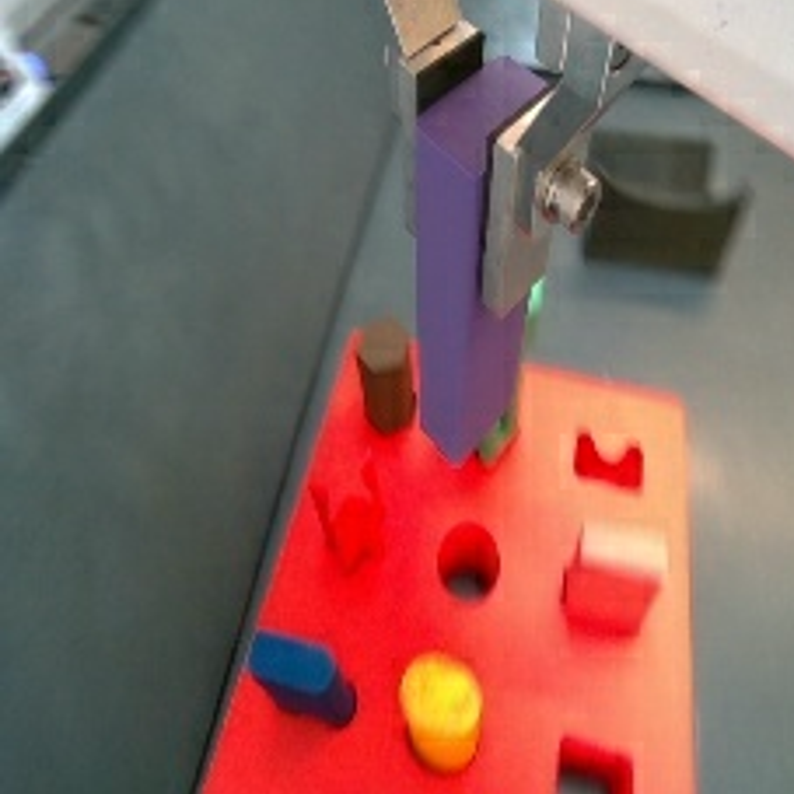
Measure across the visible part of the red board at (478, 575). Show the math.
Real size ~ 23.5 cm
Edge pixels: (274, 575), (687, 575)
Size in the image = 687 - 274 = 413 px
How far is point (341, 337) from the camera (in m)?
0.462
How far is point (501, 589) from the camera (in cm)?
30.7
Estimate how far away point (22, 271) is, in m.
0.303
